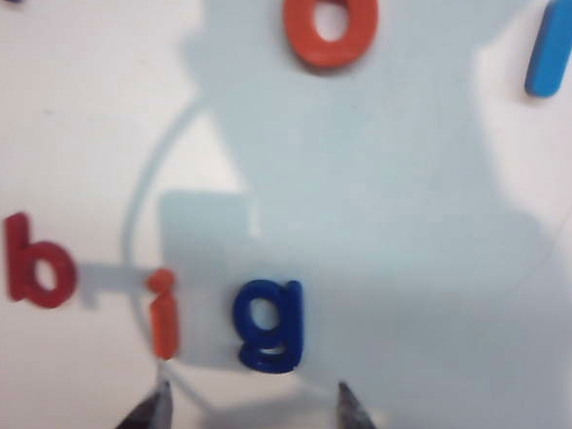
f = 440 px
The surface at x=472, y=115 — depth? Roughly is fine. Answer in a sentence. The camera is 4 inches from the surface at x=472, y=115.
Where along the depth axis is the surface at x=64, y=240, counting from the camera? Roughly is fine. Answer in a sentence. It's roughly 6 inches from the lens.
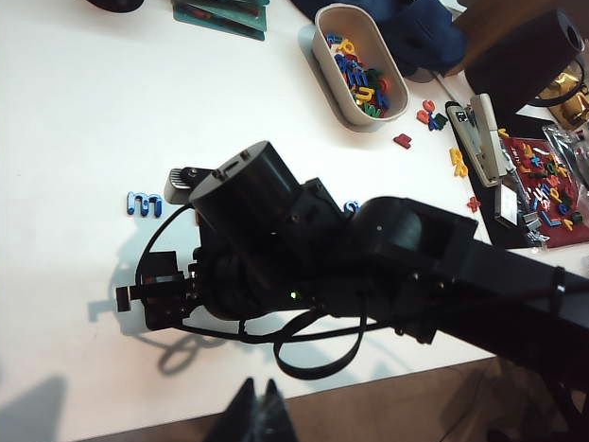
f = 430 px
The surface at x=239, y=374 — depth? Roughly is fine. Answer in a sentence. The camera is 17 inches from the surface at x=239, y=374.
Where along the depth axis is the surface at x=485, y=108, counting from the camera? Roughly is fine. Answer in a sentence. It's roughly 28 inches from the lens.
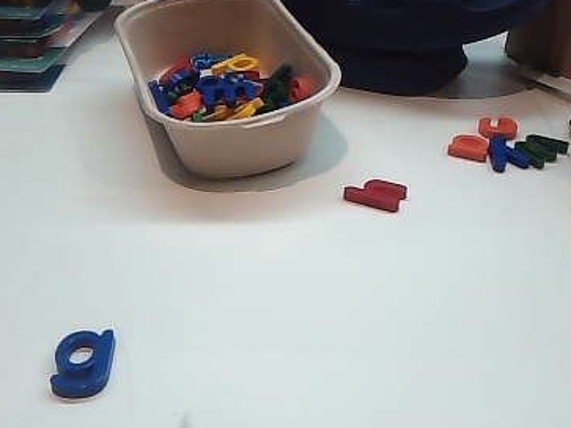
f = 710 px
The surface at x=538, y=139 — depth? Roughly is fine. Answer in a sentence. The camera is 18 inches from the surface at x=538, y=139.
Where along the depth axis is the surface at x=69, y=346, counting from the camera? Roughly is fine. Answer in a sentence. It's roughly 12 inches from the lens.
